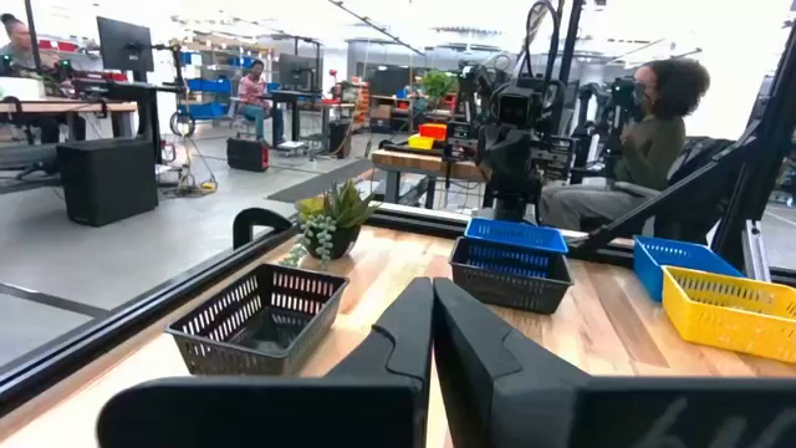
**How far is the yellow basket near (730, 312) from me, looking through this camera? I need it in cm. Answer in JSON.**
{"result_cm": 44.8}

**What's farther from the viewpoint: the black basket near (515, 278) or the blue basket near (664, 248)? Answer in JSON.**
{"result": "blue basket"}

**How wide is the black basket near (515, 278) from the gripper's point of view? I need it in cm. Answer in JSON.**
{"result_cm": 14.2}

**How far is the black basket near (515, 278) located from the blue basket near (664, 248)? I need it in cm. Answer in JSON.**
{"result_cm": 34.0}

